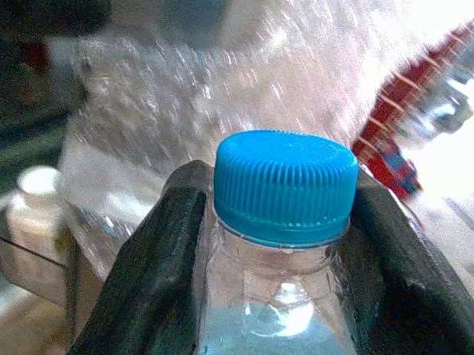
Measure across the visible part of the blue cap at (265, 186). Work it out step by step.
True size ≈ 2.9 cm
Edges: (214, 181), (353, 197)
Size in the image = √((353 − 214)² + (197 − 181)²) = 140 px
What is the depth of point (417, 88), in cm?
60.2
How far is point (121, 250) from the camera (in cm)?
6.4
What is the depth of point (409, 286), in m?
0.057
